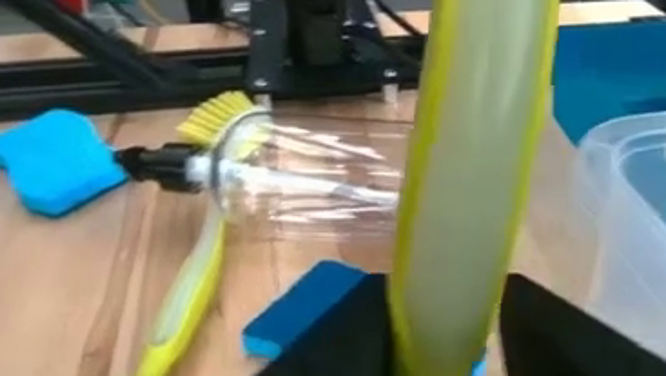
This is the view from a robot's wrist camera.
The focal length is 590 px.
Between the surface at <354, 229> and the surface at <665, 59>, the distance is 12.5 in.
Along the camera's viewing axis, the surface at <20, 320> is 12.9 in out.
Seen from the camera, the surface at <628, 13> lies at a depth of 24.4 in.
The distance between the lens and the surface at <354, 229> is 14.7 in.
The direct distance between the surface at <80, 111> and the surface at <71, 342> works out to 9.4 in.
